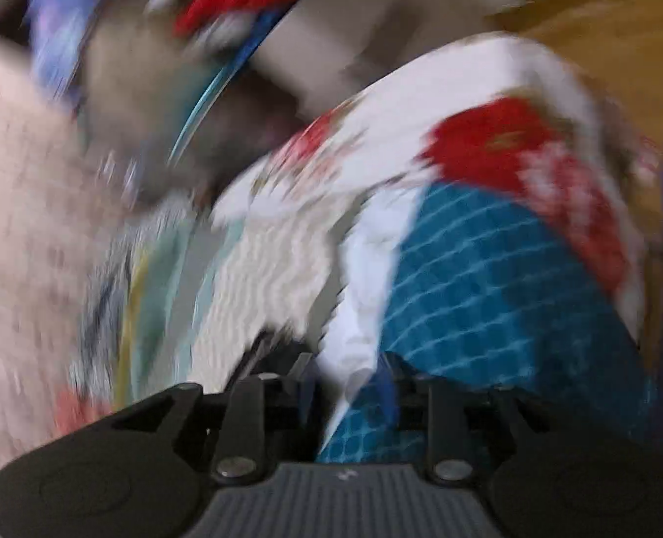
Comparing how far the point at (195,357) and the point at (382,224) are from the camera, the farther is the point at (195,357).
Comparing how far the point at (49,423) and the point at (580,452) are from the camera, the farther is the point at (49,423).
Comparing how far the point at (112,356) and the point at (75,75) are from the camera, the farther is the point at (112,356).
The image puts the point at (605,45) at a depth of 26.4 in.
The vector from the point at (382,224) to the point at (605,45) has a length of 42.0 in.
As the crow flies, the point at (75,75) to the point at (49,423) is 50.6 in.
